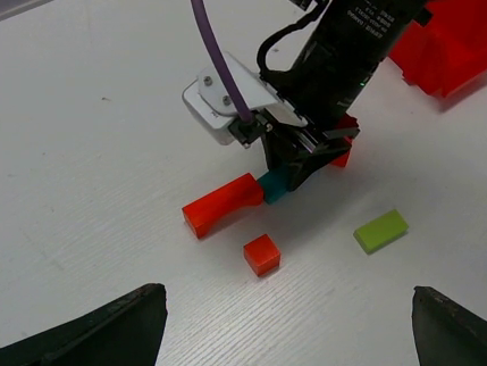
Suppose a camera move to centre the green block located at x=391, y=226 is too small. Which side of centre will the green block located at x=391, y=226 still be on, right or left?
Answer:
right
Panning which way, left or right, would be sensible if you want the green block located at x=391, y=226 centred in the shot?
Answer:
right
